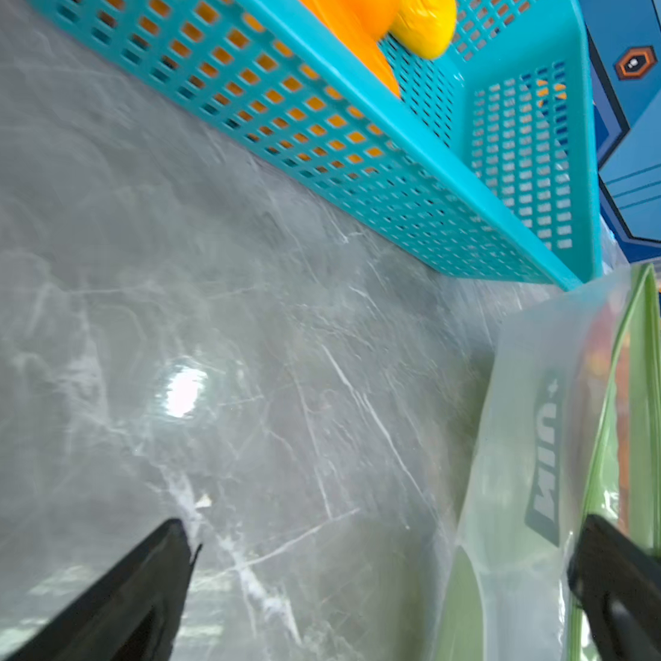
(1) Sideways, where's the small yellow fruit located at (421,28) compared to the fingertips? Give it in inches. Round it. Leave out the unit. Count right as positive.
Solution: 1
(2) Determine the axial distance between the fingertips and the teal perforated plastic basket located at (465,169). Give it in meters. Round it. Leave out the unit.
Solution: 0.11
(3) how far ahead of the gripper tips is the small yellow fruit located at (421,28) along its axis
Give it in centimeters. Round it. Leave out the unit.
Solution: 28
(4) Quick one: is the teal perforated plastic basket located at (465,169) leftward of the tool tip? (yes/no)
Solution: No.
